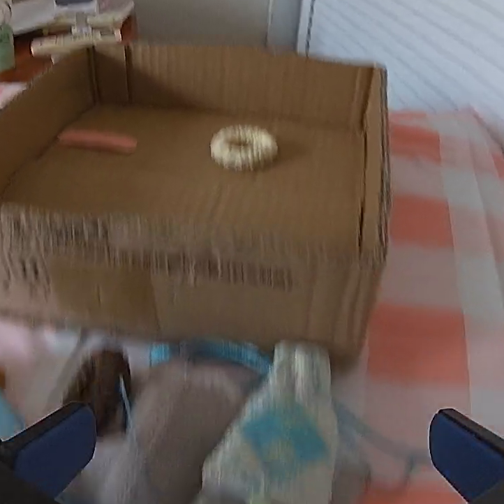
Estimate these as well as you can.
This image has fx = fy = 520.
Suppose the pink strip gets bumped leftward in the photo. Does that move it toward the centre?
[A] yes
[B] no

[B]

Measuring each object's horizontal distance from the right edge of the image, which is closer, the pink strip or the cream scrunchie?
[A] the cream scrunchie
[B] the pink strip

[A]

